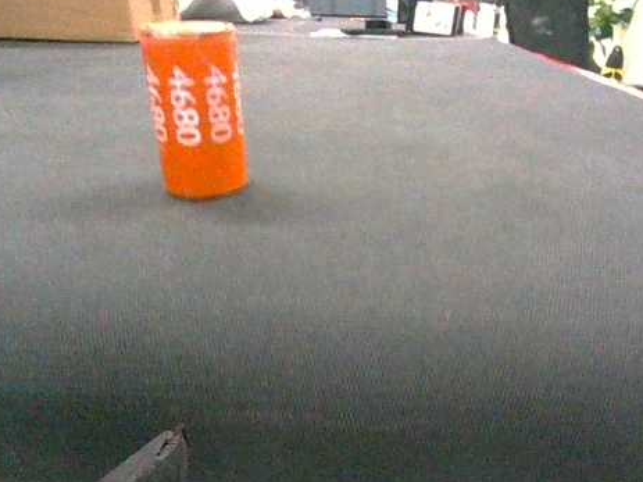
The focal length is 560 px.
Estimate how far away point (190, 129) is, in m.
0.281
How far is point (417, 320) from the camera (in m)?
0.214
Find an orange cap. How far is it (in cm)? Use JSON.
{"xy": [195, 109], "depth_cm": 27.6}
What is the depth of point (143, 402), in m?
0.199
